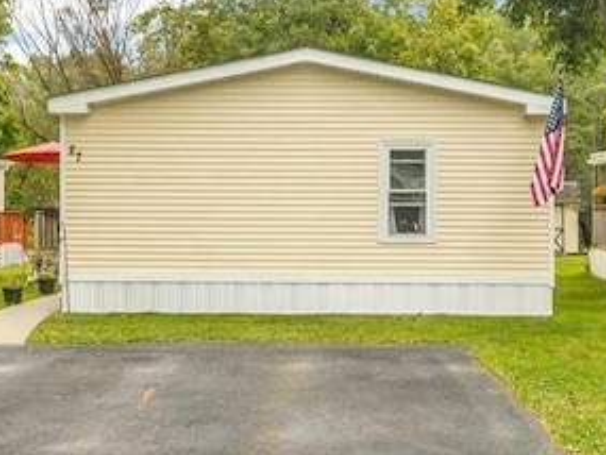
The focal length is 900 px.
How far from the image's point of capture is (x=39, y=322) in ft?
40.5

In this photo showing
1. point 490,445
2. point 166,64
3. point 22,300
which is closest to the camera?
point 490,445

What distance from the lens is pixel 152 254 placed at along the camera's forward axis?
13236 mm

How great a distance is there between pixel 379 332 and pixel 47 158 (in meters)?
9.11

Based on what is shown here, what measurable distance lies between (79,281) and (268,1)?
15012 mm

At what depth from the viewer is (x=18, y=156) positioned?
17421mm

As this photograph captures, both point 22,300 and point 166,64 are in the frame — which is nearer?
point 22,300

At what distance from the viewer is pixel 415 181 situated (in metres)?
13.1

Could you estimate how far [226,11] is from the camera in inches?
1052

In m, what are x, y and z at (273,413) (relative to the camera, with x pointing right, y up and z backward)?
(-0.24, -1.50, -7.31)

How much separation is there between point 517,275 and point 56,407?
7.61m

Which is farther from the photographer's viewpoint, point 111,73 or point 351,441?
point 111,73

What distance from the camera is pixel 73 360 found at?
9678 millimetres

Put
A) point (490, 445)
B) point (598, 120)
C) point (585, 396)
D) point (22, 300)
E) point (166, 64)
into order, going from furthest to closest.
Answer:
1. point (598, 120)
2. point (166, 64)
3. point (22, 300)
4. point (585, 396)
5. point (490, 445)

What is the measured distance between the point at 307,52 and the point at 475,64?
53.8ft

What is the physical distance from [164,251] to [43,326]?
213 cm

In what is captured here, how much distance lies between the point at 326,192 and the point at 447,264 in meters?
2.07

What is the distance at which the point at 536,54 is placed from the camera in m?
40.8

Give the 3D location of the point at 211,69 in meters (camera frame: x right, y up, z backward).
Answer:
(-1.30, 2.26, -12.70)

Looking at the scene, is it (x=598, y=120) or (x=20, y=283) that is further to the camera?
(x=598, y=120)

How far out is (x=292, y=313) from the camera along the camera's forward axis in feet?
43.1

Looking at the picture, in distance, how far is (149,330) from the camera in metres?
11.5

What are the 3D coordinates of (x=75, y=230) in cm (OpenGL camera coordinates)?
(-331, -4, -1313)
